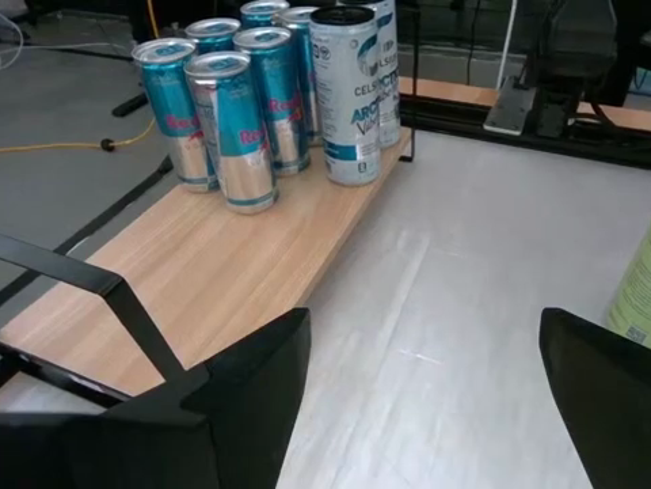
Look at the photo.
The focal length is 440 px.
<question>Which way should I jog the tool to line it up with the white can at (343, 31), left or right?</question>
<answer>left</answer>
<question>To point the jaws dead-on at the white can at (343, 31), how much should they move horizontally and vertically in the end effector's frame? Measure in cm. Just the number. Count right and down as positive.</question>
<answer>[-4.2, -9.8]</answer>
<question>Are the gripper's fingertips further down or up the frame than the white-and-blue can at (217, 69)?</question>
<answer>down</answer>
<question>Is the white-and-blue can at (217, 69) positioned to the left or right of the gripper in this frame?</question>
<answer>left</answer>
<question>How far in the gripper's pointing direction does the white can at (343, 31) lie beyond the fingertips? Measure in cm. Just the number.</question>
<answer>28.6</answer>
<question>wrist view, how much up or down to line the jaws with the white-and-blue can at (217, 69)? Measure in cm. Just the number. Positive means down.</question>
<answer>-7.0</answer>
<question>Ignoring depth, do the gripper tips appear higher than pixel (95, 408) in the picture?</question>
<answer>yes</answer>
